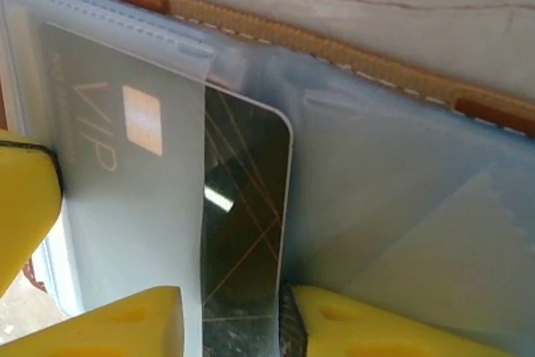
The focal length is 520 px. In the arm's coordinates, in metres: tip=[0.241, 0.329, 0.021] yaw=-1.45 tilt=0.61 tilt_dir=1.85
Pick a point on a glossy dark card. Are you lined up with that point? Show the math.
Glossy dark card: at (244, 194)
Going straight down, the gripper lands at: (239, 304)
Offset right in the image ≈ -0.001 m
Offset up in the image ≈ 0.023 m
Image right, in the arm's axes = (cos(yaw), sin(yaw)) = (cos(-1.45), sin(-1.45)) = (0.121, -0.993)
Image up, in the arm's axes = (-sin(yaw), cos(yaw)) = (0.993, 0.121)
Move = offset right * image right + offset up * image up = -0.001 * (0.121, -0.993) + 0.023 * (0.993, 0.121) = (0.023, 0.004) m
Target = tip + move = (0.241, 0.329) + (0.023, 0.004) = (0.264, 0.333) m
Distance to move = sqrt(0.023^2 + 0.004^2) = 0.023 m
Lined up (within 0.02 m)? 0.023 >= 0.02, so no
